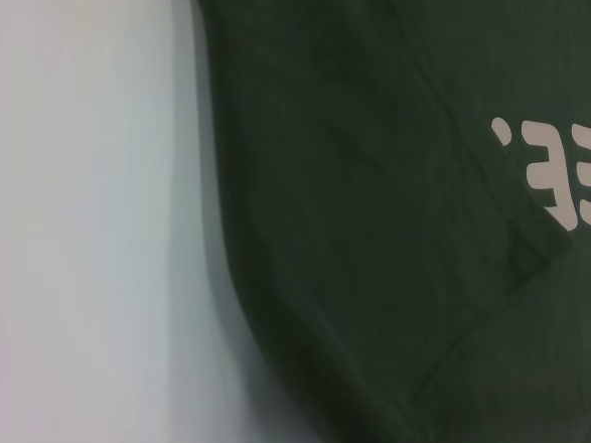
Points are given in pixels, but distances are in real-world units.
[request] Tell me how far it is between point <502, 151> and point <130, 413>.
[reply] about 19.6 centimetres
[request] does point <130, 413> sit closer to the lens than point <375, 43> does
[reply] yes
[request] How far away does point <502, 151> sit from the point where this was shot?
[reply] about 28.0 centimetres
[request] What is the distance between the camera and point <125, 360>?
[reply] about 17.0 centimetres
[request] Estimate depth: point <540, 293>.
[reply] about 27.5 centimetres
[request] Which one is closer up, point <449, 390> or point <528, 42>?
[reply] point <449, 390>
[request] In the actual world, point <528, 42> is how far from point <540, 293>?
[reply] about 12.4 centimetres
